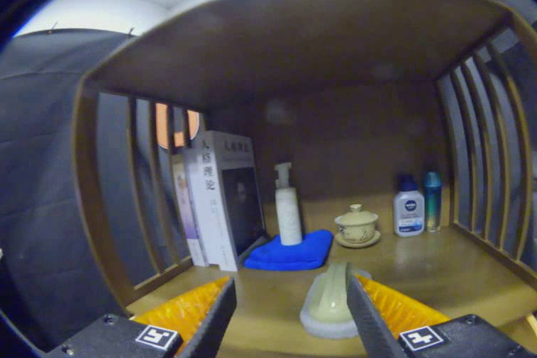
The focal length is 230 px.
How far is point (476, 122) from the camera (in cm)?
27.0
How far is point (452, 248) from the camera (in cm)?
31.7
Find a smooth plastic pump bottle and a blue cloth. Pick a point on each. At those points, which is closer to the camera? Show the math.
Smooth plastic pump bottle: at (285, 193), depth ~ 44.9 cm
Blue cloth: at (276, 257), depth ~ 36.7 cm
Depths: 36.7 < 44.9
Closer: blue cloth
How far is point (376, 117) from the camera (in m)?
0.433
